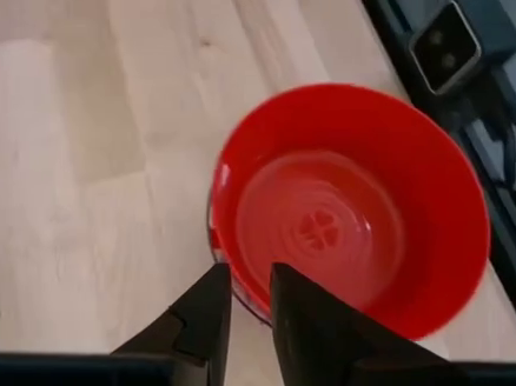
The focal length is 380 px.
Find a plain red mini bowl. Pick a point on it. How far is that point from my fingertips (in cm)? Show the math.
Where the fingertips would meet: at (242, 283), depth ≈ 11.0 cm
Plain red mini bowl: at (349, 200), depth ≈ 21.2 cm
Forward = object depth − fingertip depth = 21.2 − 11.0 = 10.2 cm
Right of the fingertips ≈ 6.9 cm
Down from the fingertips ≈ -2.8 cm
Straight-line distance = √(forward² + right² + down²) = √(10.2² + 6.9² + (-2.8)²) = 12.6 cm
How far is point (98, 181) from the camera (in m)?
0.251
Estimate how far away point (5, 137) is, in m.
0.263
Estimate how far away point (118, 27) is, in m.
0.292
